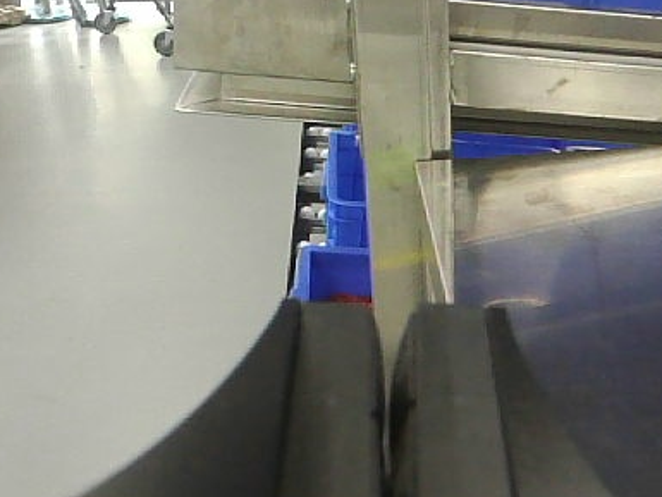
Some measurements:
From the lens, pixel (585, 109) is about 0.573 meters away.
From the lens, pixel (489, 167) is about 0.544 meters away.
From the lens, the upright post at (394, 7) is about 0.533 meters away.
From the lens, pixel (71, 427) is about 1.443 meters away.
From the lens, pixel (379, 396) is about 0.097 meters away.
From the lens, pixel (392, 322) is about 0.527 meters away.
